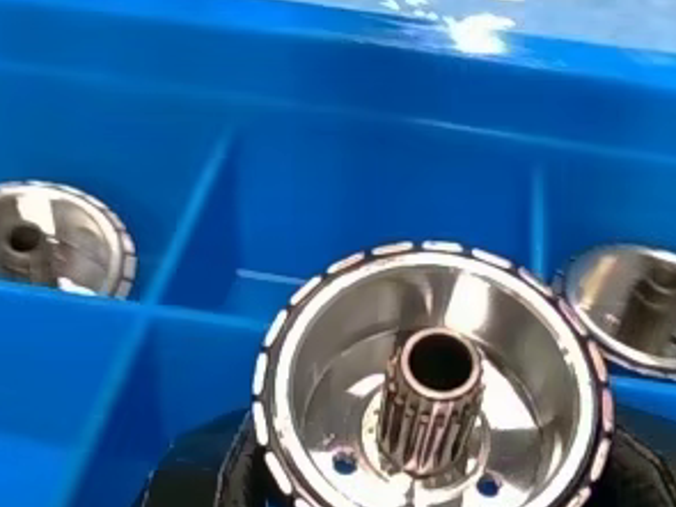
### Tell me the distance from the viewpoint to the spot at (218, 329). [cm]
Close to 12.3 centimetres.

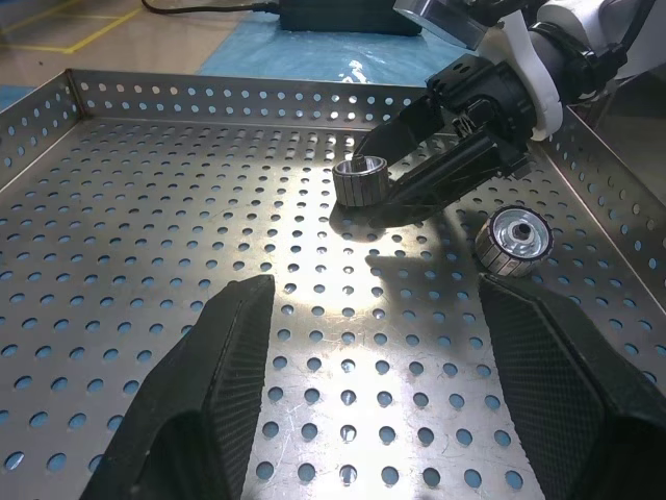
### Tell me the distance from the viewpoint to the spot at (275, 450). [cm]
Close to 15.1 centimetres.

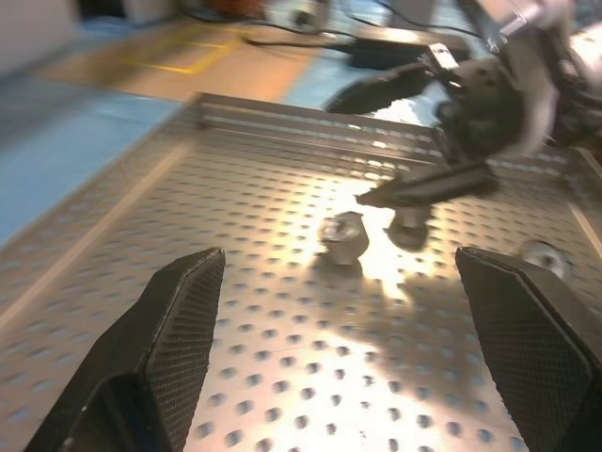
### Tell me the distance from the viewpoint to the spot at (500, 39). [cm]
Close to 19.6 centimetres.

